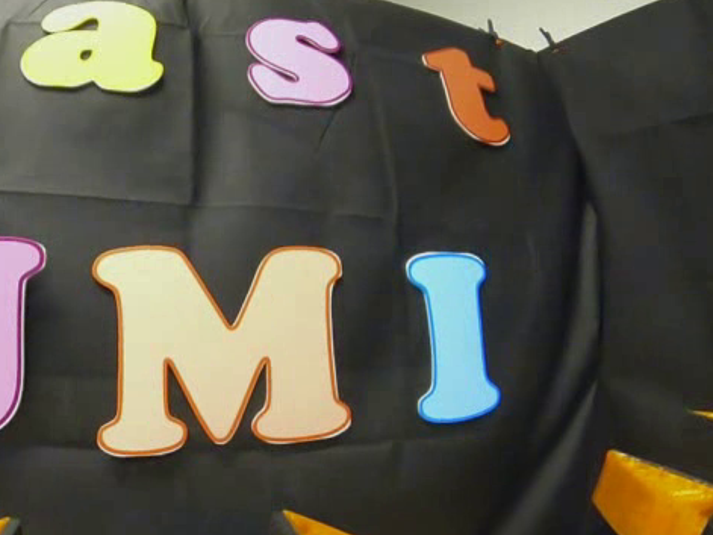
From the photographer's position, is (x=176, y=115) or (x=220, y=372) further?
(x=176, y=115)

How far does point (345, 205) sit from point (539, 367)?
455mm

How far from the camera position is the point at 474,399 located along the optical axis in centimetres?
72.4

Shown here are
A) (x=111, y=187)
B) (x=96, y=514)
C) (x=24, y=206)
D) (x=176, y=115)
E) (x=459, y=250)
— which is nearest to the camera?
(x=96, y=514)

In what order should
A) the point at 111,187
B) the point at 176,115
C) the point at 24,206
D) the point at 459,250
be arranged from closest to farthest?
the point at 24,206, the point at 111,187, the point at 176,115, the point at 459,250

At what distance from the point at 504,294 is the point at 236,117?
0.53 m

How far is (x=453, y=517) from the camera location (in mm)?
685

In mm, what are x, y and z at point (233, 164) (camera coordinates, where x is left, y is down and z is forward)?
(173, -175, 690)

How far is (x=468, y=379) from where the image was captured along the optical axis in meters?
0.72

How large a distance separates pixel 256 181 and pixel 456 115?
0.44 metres

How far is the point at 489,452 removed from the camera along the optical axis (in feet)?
2.38

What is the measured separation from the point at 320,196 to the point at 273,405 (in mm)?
349

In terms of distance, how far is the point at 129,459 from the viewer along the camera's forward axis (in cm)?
50.0

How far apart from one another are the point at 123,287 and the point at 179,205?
158 mm

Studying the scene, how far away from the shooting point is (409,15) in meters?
0.96

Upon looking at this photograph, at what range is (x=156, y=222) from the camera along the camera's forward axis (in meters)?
0.61

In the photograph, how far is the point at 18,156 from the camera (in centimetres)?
54.8

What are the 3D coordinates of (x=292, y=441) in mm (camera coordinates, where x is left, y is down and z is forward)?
(70, 255, 593)

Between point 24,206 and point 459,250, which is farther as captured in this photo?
point 459,250

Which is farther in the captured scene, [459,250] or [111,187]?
[459,250]

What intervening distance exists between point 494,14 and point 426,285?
116.5 centimetres

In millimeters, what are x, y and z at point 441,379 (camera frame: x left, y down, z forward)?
(-135, 179, 703)

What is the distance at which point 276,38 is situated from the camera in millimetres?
812
